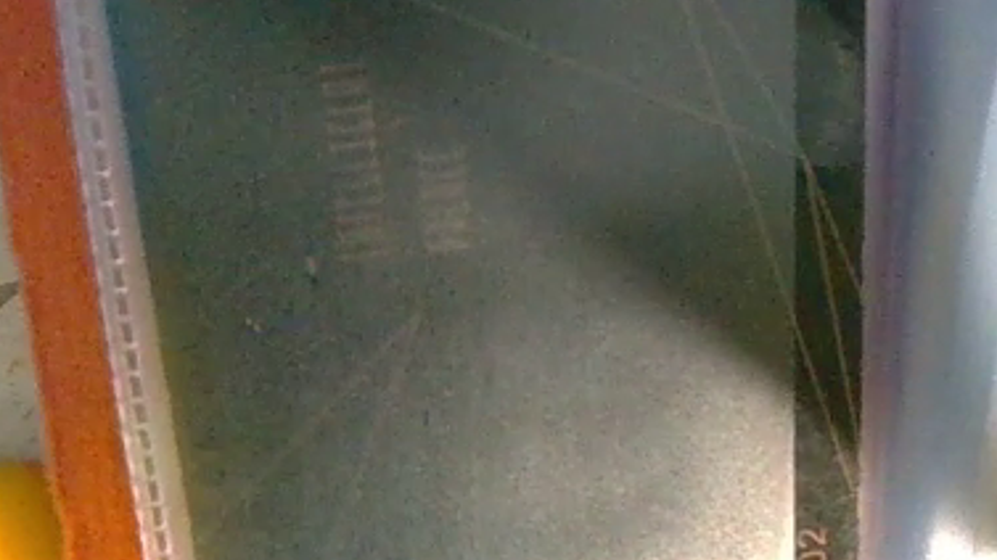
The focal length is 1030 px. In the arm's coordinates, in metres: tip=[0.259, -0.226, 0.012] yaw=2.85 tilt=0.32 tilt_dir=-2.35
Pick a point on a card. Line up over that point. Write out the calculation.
Card: pixel (469, 299)
Where the gripper would land: (534, 516)
Offset right in the image ~ -0.007 m
Offset up in the image ~ 0.023 m
Image right, in the arm's axes = (cos(yaw), sin(yaw)) = (cos(2.85), sin(2.85)) = (-0.958, 0.287)
Image up, in the arm's axes = (-sin(yaw), cos(yaw)) = (-0.287, -0.958)
Move = offset right * image right + offset up * image up = -0.007 * (-0.958, 0.287) + 0.023 * (-0.287, -0.958) = (0.000, -0.024) m
Goal = tip + move = (0.259, -0.226) + (0.000, -0.024) = (0.259, -0.250) m
Length of the move = sqrt(0.000**2 + (-0.024)**2) = 0.024 m
Lined up already (within 0.02 m)? 0.024 >= 0.02, so no
